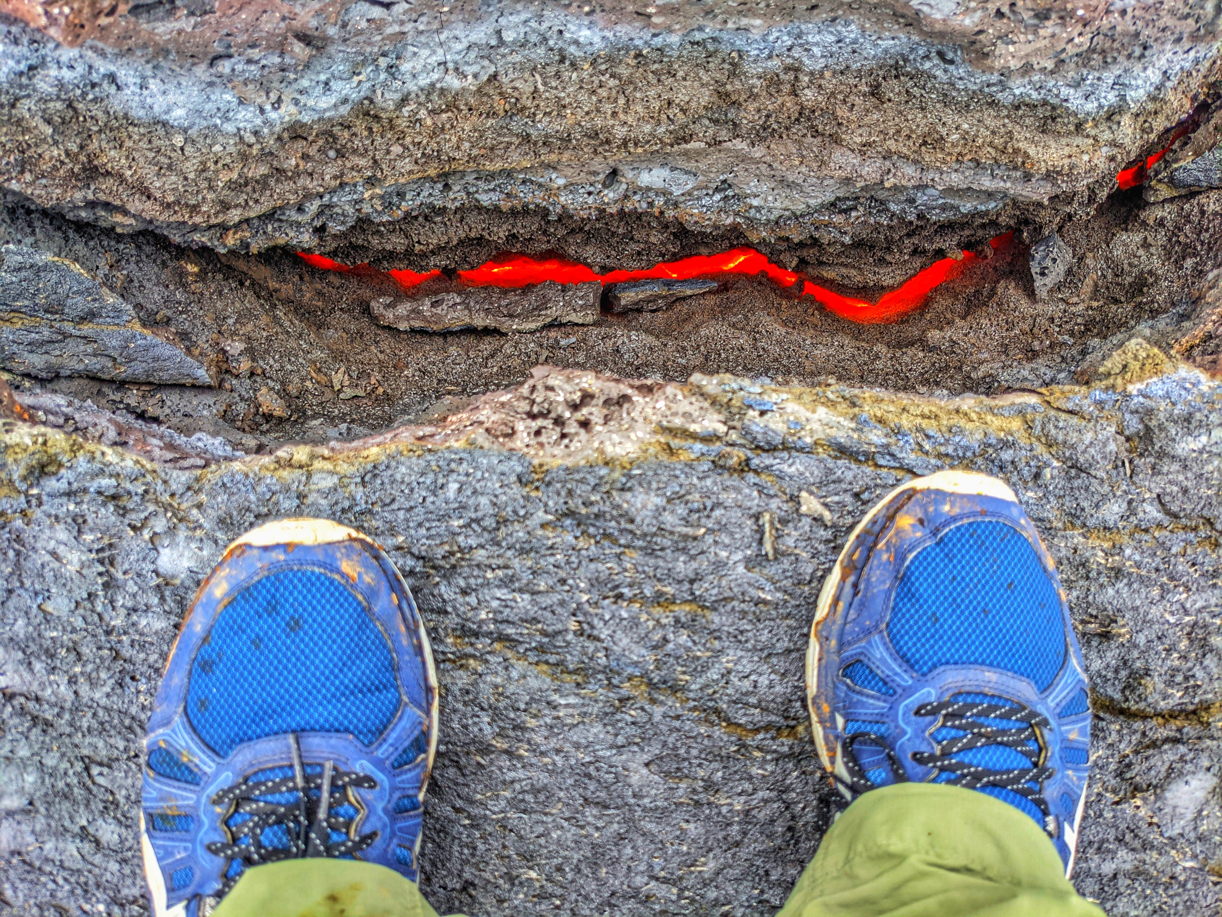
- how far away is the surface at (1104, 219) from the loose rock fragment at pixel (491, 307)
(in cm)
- around 28.9 centimetres
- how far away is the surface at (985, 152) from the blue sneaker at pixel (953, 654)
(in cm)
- around 20.8 centimetres
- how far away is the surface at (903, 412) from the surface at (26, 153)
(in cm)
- around 36.0 centimetres
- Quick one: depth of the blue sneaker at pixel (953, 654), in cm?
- around 35.1 centimetres
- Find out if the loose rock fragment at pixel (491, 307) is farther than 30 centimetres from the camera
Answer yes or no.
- yes
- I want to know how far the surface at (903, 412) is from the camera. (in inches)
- around 13.8 inches
